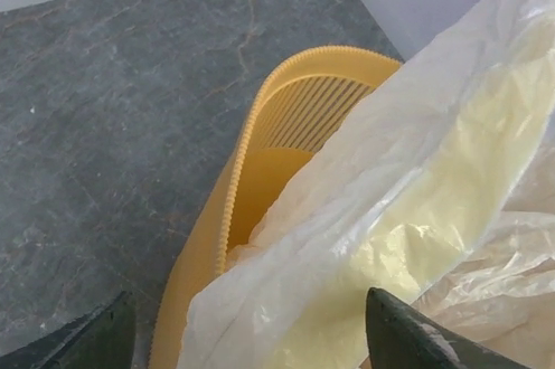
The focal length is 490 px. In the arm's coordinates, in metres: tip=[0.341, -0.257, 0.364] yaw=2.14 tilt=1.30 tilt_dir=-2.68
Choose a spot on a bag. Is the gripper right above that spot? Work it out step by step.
Bag: pixel (332, 259)
Where the gripper would land: (248, 298)
Gap right in the picture ≈ 0.019 m
Gap up in the picture ≈ 0.008 m
Picture right, in the arm's axes = (cos(yaw), sin(yaw)) = (cos(2.14), sin(2.14)) = (-0.539, 0.842)
Picture up, in the arm's axes = (-sin(yaw), cos(yaw)) = (-0.842, -0.539)
Move = gap right · picture right + gap up · picture up = 0.019 · (-0.539, 0.842) + 0.008 · (-0.842, -0.539) = (-0.017, 0.012) m
New position = tip + move = (0.341, -0.257) + (-0.017, 0.012) = (0.324, -0.245) m
Length of the move = √((-0.017)² + 0.012²) = 0.021 m
Lined up (within 0.02 m)? 0.021 ≥ 0.02, so no
